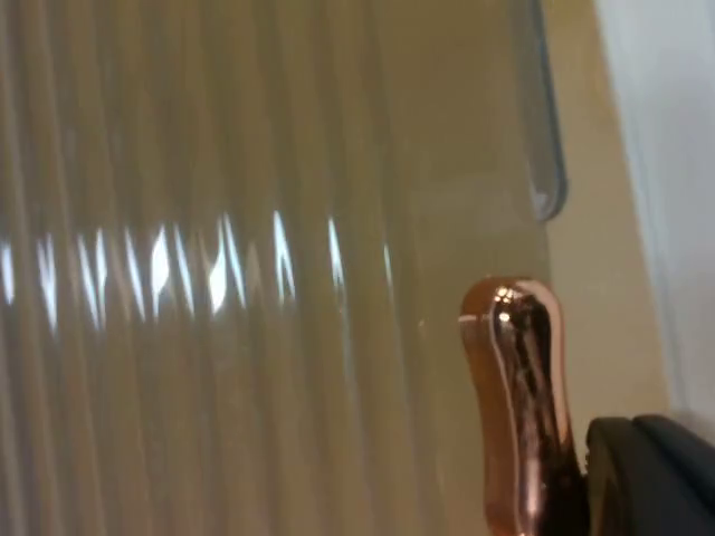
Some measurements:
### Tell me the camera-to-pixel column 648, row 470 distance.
120 mm

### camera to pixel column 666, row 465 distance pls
121 mm

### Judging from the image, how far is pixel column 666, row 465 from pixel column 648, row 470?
3 mm

